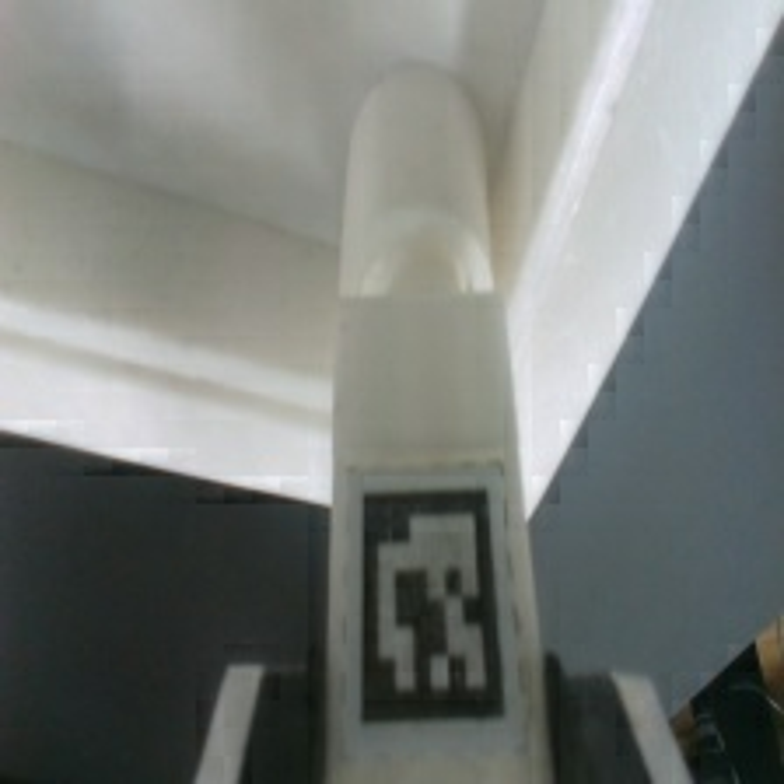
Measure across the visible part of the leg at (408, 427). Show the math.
Real size ≈ 2.5 cm
Edge pixels: (334, 427), (512, 427)
Size in the image = 512 − 334 = 178 px
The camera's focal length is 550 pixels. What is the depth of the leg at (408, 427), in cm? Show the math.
Depth = focal length × real size / size in the image = 550 × 2.5 / 178 = 7.7 cm
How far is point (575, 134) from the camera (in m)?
0.097
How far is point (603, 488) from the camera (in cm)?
20.0
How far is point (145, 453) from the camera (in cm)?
14.0
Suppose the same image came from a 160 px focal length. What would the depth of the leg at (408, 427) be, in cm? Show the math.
Depth = focal length × real size / size in the image = 160 × 2.5 / 178 = 2.2 cm
